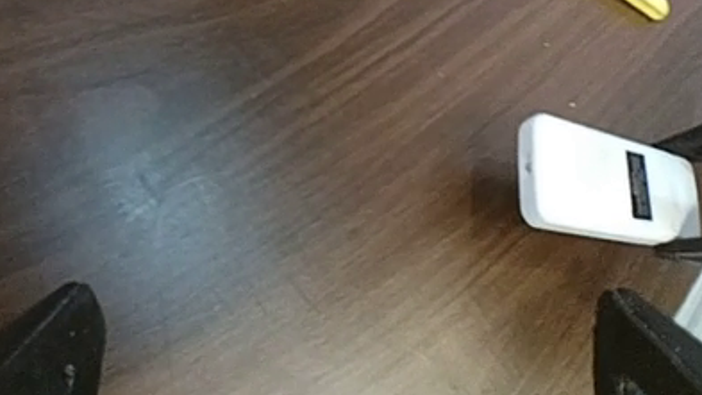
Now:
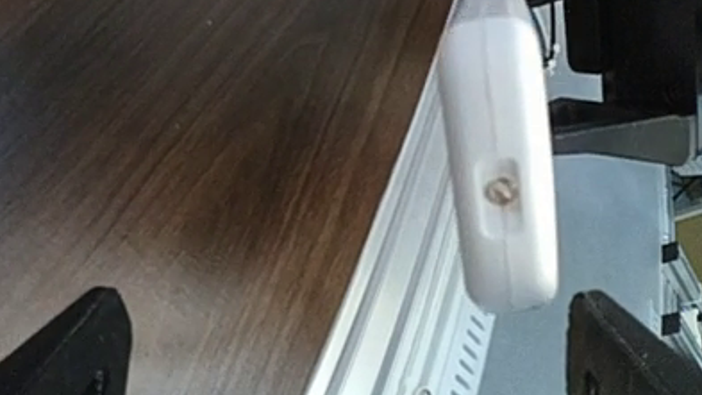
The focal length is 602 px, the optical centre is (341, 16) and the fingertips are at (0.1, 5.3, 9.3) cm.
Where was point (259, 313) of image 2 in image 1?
[561, 386]
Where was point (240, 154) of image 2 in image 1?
[573, 253]
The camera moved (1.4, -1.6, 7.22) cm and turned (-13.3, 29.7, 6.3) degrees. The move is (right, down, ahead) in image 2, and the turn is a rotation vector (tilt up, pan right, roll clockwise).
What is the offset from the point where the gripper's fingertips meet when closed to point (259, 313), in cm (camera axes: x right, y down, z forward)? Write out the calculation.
In image 1: (561, 386)
Lens distortion: too large to triangulate
Estimated depth ≈ 24.2 cm
Right of the camera ≈ -3.6 cm
Down from the camera ≈ 13.1 cm
From the fingertips = (right, down, depth) - fingertips = (-3.6, 13.1, 24.2) - (0.1, 5.3, 9.3) = (-3.7, 7.8, 14.9) cm
Would the fingertips close on that exact spot? no
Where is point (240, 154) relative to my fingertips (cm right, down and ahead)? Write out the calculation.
In image 1: (573, 253)
Lens distortion: too large to triangulate
Estimated depth ≈ 27.2 cm
Right of the camera ≈ -4.7 cm
Down from the camera ≈ 6.4 cm
From the fingertips = (right, down, depth) - fingertips = (-4.7, 6.4, 27.2) - (0.1, 5.3, 9.3) = (-4.8, 1.1, 17.9) cm
Would the fingertips close on that exact spot? no
